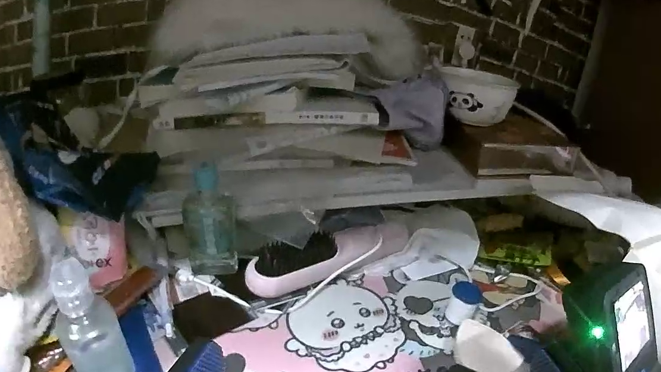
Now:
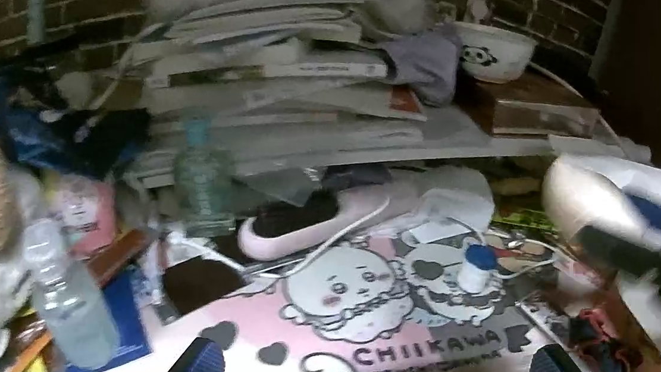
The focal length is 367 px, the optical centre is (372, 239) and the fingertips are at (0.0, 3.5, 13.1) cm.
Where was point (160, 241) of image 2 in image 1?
[169, 278]
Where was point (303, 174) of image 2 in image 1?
[302, 217]
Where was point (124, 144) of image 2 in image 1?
[134, 184]
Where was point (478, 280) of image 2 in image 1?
[465, 313]
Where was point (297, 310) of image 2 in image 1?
[300, 344]
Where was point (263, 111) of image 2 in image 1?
[264, 157]
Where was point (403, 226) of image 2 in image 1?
[395, 264]
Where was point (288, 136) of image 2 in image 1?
[288, 181]
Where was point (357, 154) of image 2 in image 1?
[352, 198]
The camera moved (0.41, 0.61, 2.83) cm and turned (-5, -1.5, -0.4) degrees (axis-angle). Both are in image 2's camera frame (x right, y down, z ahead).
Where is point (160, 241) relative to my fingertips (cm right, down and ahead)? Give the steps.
Same point in image 1: (169, 278)
Lens distortion: too large to triangulate
Depth by eye ≈ 29.1 cm
Right of the camera ≈ -19.2 cm
Down from the camera ≈ 0.2 cm
Offset = (right, down, depth) − fingertips = (-19.2, 0.2, 29.1) − (0.0, 3.5, 13.1) = (-19.2, -3.3, 16.0) cm
Between the fingers? no
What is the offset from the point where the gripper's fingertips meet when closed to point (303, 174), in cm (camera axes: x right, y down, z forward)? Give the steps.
Same point in image 1: (302, 217)
Lens distortion: too large to triangulate
Depth by eye ≈ 32.3 cm
Right of the camera ≈ -6.3 cm
Down from the camera ≈ -5.9 cm
Offset = (right, down, depth) − fingertips = (-6.3, -5.9, 32.3) − (0.0, 3.5, 13.1) = (-6.3, -9.4, 19.2) cm
Between the fingers? no
